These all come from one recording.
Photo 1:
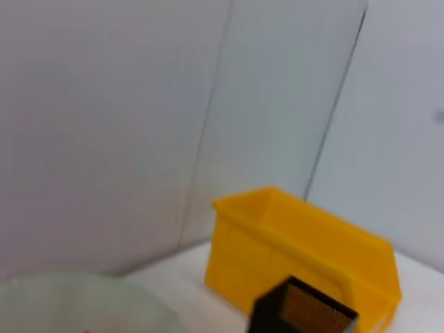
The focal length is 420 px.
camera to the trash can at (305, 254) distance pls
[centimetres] 44.7 centimeters
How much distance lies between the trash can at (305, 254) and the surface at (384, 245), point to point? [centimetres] 13.2 centimeters
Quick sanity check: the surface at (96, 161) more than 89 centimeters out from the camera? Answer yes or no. no
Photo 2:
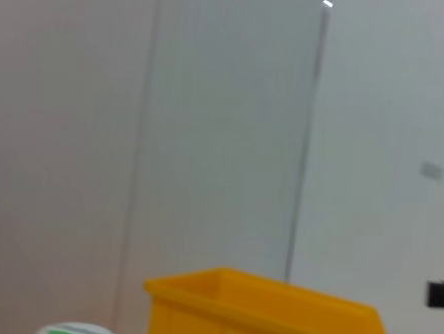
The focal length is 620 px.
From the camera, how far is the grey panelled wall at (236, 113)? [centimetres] 82.1 centimeters
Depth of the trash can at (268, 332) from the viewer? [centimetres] 52.3 centimeters
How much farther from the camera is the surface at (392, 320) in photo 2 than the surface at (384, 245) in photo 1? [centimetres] 39.9 centimeters
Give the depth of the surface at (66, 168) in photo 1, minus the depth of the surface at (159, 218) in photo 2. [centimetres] -29.6 centimeters
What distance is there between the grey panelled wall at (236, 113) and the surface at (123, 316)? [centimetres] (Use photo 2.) 30.2 centimeters
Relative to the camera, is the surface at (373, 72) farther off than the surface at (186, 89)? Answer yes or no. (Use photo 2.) yes
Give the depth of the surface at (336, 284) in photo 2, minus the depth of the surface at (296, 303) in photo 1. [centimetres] 55.2 centimeters
